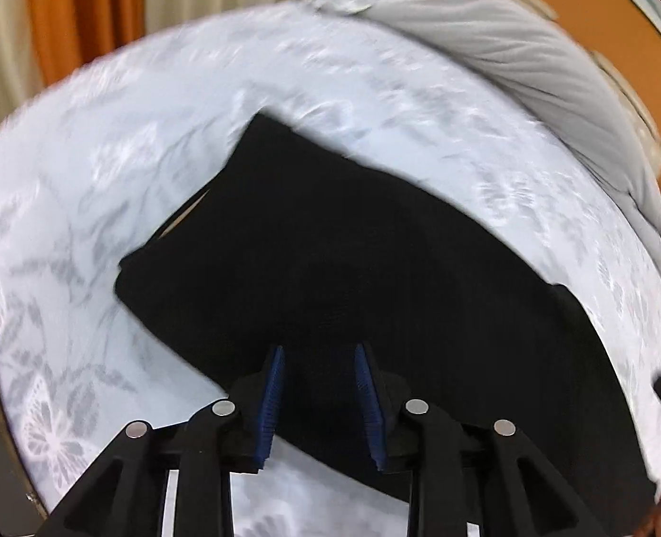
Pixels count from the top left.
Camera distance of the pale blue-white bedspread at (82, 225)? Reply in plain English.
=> Measured from the camera, the pale blue-white bedspread at (82, 225) is 15.2 cm away.
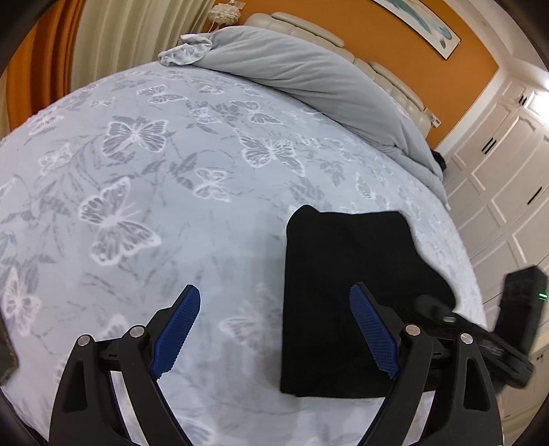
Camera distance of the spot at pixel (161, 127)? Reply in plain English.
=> Measured from the camera, the spot at pixel (161, 127) is 31.3 cm away.
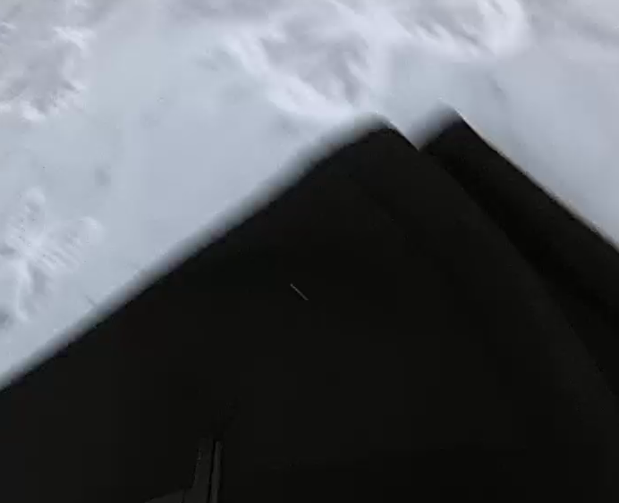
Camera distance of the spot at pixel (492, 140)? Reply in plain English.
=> Measured from the camera, the spot at pixel (492, 140) is 15.3 cm away.
